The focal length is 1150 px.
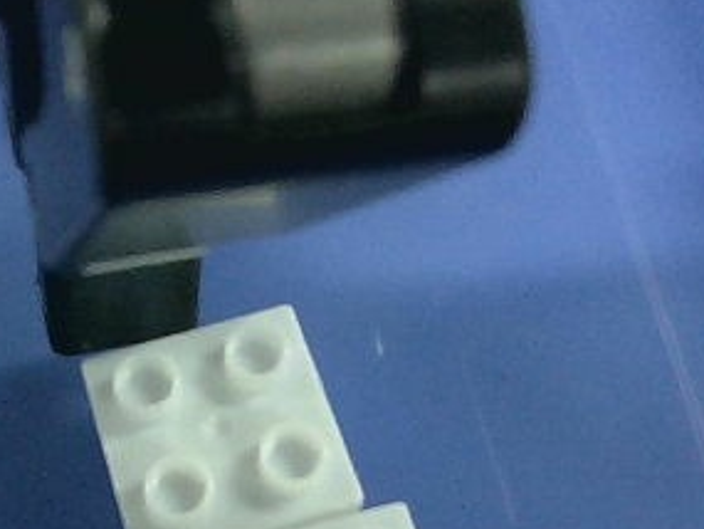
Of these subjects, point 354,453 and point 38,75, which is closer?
point 38,75

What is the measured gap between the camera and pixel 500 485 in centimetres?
17.6

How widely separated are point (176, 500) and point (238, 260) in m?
0.054

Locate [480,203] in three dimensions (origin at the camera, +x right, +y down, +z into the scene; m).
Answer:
(0.022, -0.010, 0.202)

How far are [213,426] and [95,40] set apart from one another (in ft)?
0.319

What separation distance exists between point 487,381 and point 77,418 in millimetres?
65

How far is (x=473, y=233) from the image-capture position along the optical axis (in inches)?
7.82

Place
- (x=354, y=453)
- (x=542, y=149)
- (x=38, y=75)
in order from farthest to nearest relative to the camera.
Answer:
1. (x=542, y=149)
2. (x=354, y=453)
3. (x=38, y=75)

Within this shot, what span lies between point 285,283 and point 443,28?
0.413 feet

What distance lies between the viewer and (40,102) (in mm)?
108

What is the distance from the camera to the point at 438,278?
194 mm

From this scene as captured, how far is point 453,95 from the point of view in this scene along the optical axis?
0.067m

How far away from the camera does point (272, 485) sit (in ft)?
0.489

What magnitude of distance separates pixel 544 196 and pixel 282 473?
0.257 feet

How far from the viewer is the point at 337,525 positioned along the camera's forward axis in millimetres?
148

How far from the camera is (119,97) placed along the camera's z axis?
0.062 metres

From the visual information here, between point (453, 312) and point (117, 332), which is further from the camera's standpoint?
point (453, 312)

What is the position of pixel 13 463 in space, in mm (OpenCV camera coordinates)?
(-51, 30, 170)

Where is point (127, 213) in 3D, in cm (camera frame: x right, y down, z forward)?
(-1.4, -0.3, 7.1)

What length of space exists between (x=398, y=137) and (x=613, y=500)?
0.404 feet

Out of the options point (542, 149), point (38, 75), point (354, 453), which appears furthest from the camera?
point (542, 149)

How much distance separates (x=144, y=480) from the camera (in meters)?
0.146
